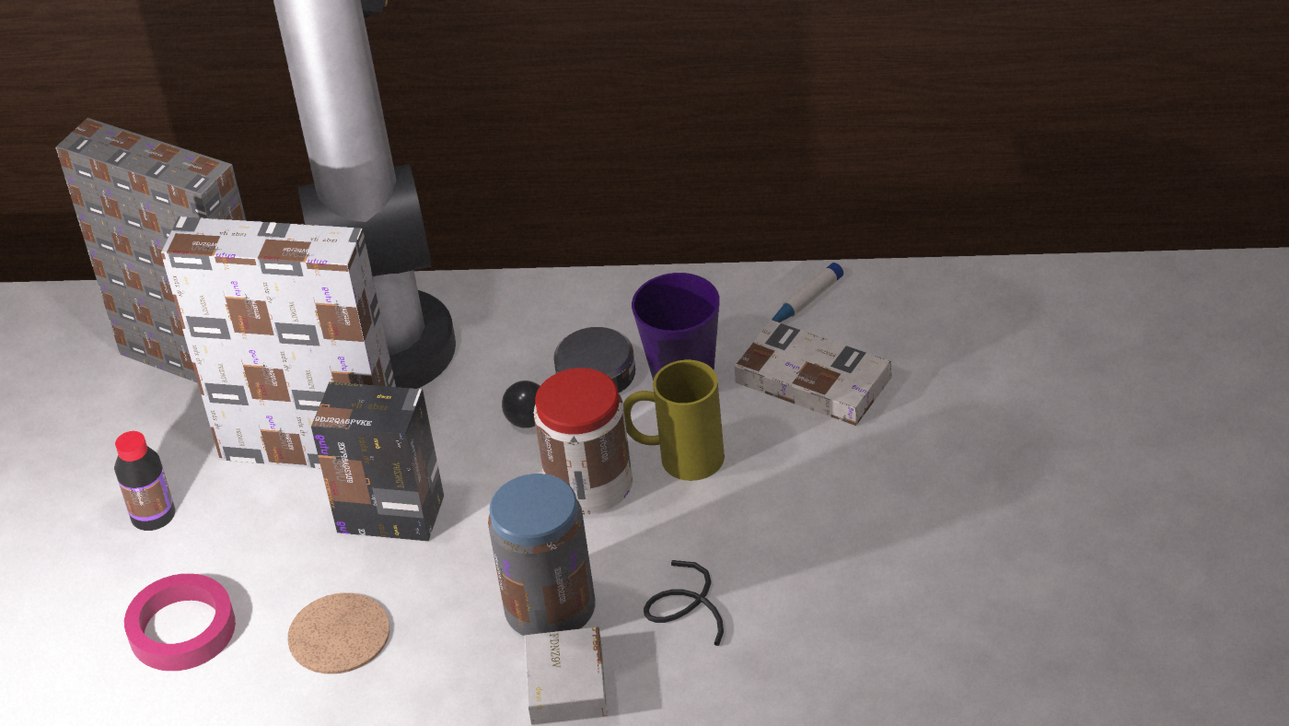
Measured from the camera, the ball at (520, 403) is 2.68 metres away.
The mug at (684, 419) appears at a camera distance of 2.58 metres.
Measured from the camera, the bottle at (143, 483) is 2.61 metres away.
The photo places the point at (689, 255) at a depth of 3.22 metres.
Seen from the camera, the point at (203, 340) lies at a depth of 2.60 metres.
